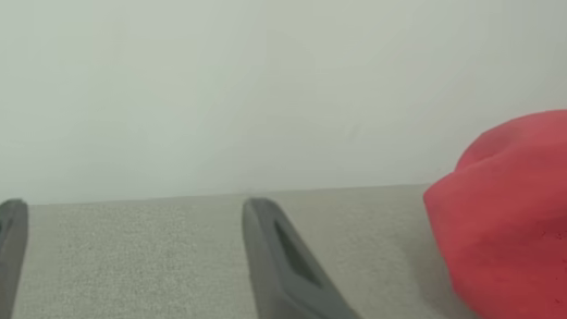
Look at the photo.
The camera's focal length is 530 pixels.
**Say the depth of the surface at (24, 145).**
562 millimetres.

**Check if the surface at (35, 180) is closer to camera than the surface at (369, 145).**
Yes.

**distance the surface at (369, 145) and the surface at (336, 140)**
42 millimetres.

